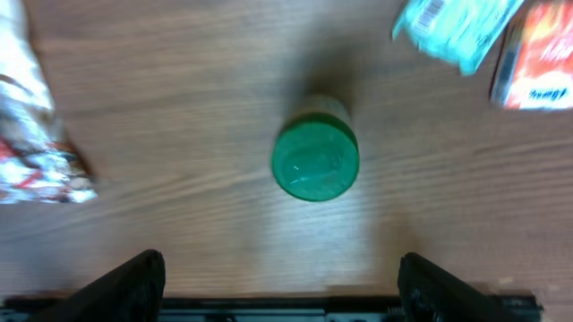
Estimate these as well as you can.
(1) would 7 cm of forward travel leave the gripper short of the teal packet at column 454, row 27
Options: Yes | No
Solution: Yes
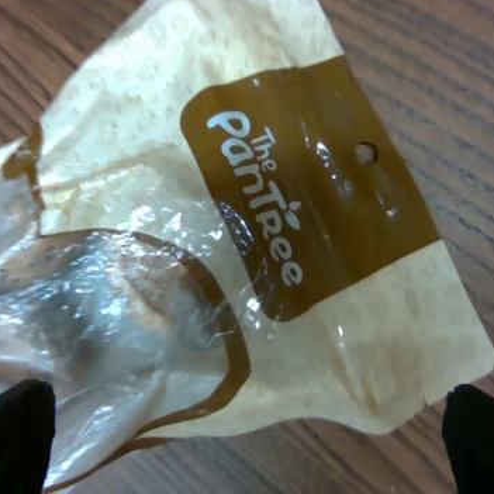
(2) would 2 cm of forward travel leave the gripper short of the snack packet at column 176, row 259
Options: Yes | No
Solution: Yes
